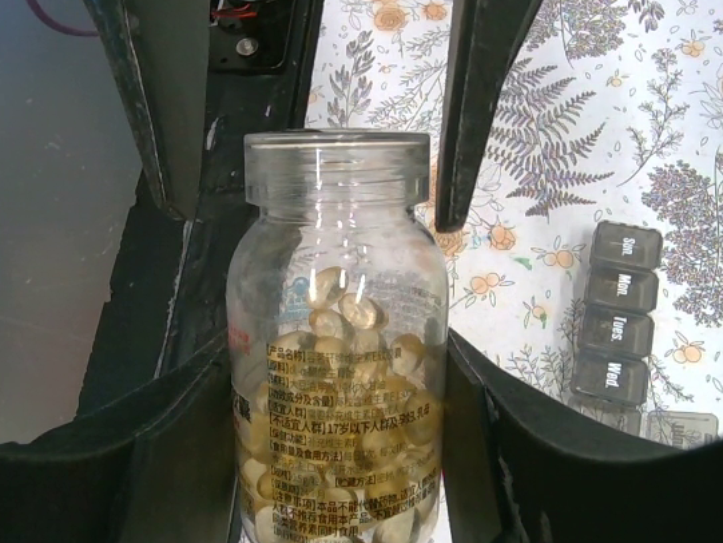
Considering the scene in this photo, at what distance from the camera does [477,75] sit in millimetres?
101

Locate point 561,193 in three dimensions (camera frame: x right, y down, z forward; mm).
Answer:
(142, -56, 377)

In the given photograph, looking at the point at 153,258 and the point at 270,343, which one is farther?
the point at 153,258

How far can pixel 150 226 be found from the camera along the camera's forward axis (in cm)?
40.4

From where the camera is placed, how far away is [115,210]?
0.413 meters

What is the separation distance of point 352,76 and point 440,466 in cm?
37.6

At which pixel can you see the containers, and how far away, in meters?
[620,313], 0.318 meters

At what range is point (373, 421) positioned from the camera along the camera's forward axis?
0.345ft

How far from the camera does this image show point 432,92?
0.421 meters

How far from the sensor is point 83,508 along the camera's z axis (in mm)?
55

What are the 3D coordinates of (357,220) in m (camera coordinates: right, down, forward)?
(-0.001, -0.010, 0.102)

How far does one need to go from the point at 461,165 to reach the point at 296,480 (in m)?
0.074

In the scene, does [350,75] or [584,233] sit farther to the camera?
[350,75]

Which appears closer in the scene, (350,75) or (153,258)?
(153,258)

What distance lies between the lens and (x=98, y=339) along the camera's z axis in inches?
14.69

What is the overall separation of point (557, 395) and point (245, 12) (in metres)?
0.409

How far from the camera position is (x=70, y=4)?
0.513 m

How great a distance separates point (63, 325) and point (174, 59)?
0.333m
